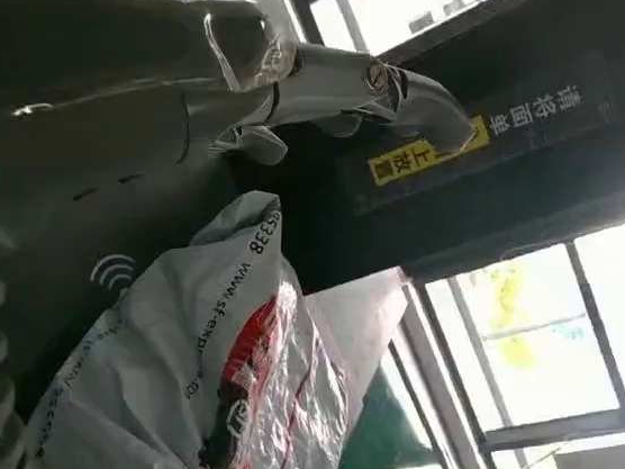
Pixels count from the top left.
How far away from the viewer does the point at <501, 227> sit?
~35.4cm
What's the distance to the point at <396, 234> from the camera position?
~39.1cm
What distance is the point at <315, 246> from the camera at?
~42.1cm
Give me the range from the camera to the point at <61, 439>.
~23.2cm
Find the distance between the point at <398, 242> and the camera.
~39.2cm
Relative to the camera, is the point at <39, 276> farther off than the point at <299, 249>? (yes/no)
No
